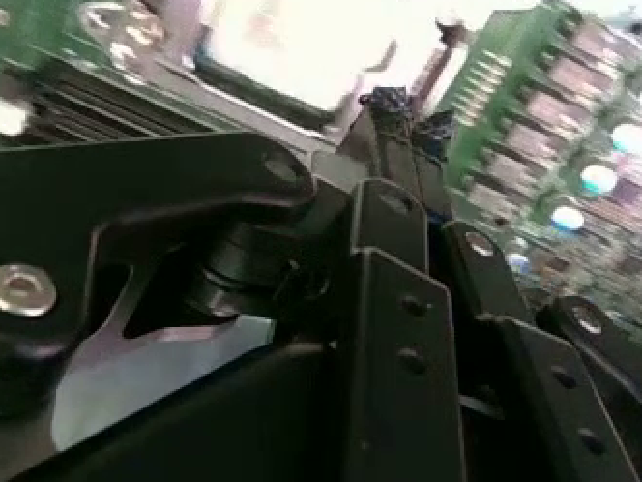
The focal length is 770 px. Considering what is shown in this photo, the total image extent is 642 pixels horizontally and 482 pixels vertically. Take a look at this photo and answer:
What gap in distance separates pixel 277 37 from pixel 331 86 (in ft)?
0.062

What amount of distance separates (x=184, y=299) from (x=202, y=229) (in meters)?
0.013

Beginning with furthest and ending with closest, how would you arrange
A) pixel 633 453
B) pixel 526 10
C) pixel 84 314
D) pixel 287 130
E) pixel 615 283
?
pixel 615 283, pixel 287 130, pixel 526 10, pixel 633 453, pixel 84 314

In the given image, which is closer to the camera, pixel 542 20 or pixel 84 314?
pixel 84 314

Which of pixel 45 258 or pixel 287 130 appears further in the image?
pixel 287 130

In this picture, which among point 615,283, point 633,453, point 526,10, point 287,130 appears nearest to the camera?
point 633,453

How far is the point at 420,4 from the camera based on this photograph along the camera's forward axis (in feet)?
0.610

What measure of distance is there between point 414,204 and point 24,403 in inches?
2.73

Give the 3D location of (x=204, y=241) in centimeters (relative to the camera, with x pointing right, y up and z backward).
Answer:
(-1.6, 0.0, -10.5)

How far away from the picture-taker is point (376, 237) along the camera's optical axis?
108 millimetres

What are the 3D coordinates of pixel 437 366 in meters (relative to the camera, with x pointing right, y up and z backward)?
(0.013, -0.014, -0.084)

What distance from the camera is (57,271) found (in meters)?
0.075

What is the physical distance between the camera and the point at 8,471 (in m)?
0.068

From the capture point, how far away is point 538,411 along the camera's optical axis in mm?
86

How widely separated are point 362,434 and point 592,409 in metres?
0.035

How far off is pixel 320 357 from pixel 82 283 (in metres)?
0.027

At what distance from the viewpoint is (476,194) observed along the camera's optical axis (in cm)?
21.4

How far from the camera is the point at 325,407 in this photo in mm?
79

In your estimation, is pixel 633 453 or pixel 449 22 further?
pixel 449 22

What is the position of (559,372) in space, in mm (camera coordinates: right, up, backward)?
(29, -16, -94)

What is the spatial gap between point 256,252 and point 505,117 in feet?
0.397

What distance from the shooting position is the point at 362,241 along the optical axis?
0.105m

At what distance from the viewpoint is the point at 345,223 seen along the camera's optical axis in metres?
0.114
